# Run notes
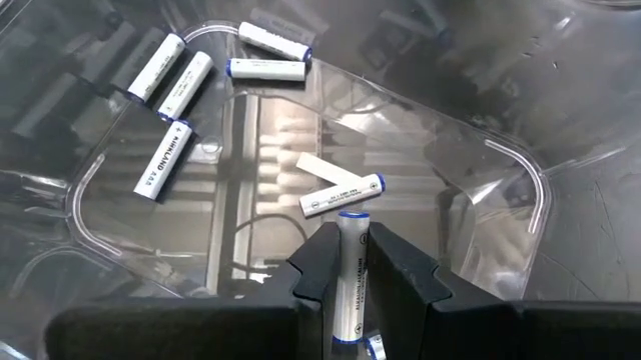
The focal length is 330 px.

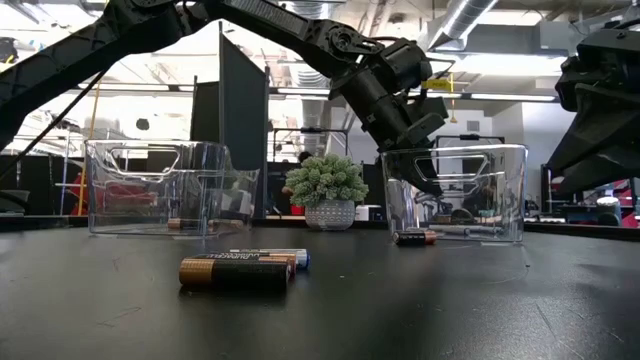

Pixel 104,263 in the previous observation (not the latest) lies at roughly 15.8 centimeters from the camera.
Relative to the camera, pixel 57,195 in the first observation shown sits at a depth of 16.6 centimeters.
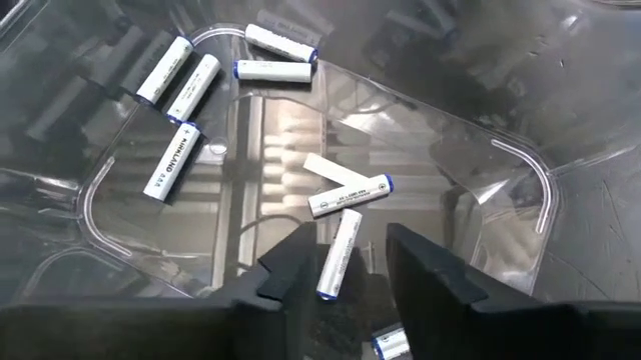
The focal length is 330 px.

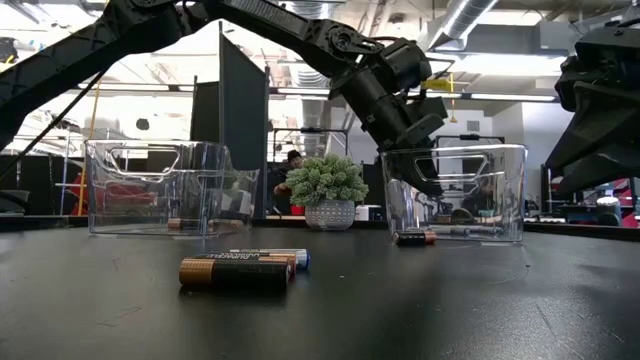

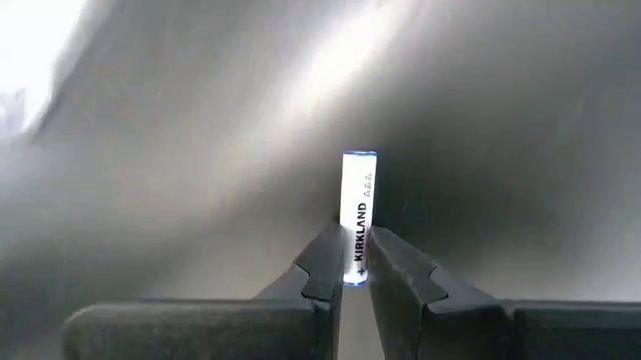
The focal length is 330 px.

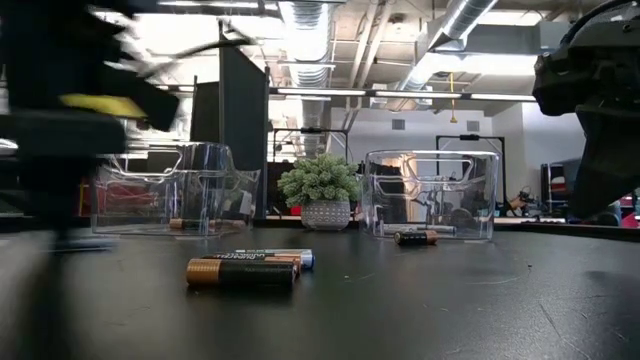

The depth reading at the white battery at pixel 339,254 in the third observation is 16.2 centimeters.
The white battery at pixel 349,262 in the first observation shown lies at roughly 9.7 centimeters from the camera.
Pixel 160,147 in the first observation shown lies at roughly 16.6 centimeters from the camera.
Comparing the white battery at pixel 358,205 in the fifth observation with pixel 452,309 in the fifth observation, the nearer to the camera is pixel 452,309 in the fifth observation.
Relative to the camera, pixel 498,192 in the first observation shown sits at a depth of 17.5 centimeters.
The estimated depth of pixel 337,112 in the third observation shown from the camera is 18.5 centimeters.
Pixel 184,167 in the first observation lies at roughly 17.2 centimeters from the camera.
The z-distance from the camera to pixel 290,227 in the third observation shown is 16.7 centimeters.
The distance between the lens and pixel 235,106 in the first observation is 18.2 centimeters.
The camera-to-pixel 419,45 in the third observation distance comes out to 19.9 centimeters.
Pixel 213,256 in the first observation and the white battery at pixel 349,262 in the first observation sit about 9.1 centimeters from each other.
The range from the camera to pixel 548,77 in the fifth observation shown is 9.0 centimeters.
